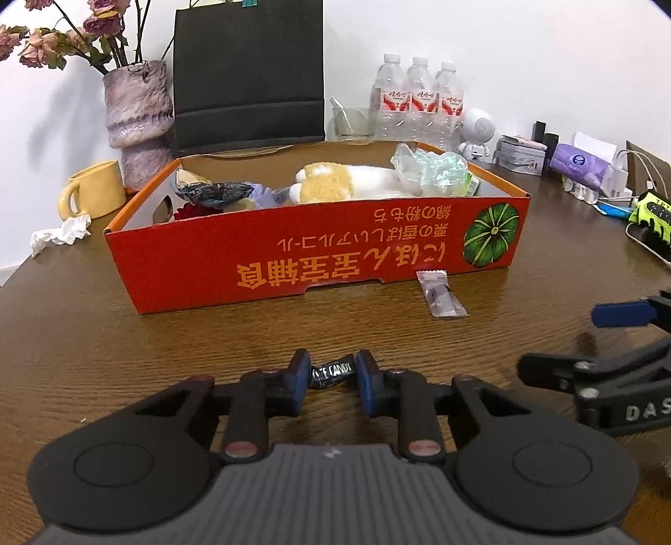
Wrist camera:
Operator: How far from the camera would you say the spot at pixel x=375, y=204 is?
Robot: Approximately 196 millimetres
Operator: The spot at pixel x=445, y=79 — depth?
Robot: Approximately 525 millimetres
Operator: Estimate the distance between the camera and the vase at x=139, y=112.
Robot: Approximately 397 millimetres
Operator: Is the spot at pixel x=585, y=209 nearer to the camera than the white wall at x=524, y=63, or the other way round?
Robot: The spot at pixel x=585, y=209
